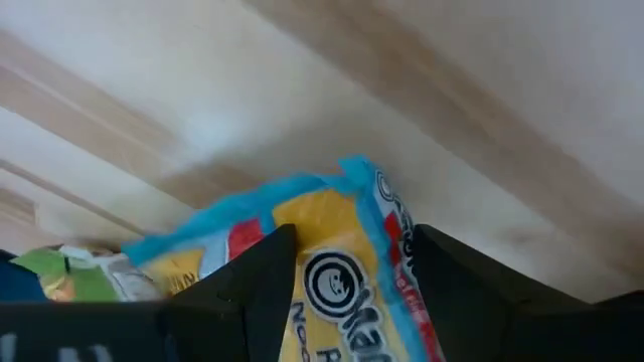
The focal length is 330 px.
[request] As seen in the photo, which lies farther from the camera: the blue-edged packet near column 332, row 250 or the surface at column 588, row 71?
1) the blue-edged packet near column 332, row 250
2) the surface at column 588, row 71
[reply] 1
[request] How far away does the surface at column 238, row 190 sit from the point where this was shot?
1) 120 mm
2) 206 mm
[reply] 1
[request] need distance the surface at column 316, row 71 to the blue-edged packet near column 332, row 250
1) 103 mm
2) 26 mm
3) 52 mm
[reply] 3
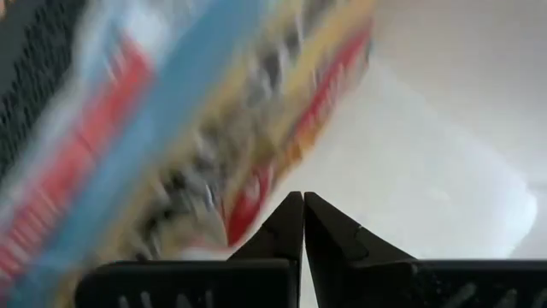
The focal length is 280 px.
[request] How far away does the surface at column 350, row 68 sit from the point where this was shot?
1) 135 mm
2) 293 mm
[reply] 1
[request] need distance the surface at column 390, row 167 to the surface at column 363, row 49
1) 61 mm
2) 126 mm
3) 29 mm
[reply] 1
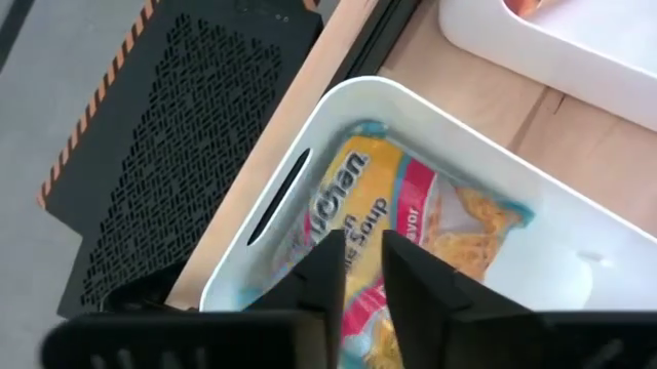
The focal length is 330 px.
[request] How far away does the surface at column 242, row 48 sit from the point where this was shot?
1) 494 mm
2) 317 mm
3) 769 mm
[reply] 1
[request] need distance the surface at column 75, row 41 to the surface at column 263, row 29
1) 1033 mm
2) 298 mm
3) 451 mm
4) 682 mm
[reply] 1
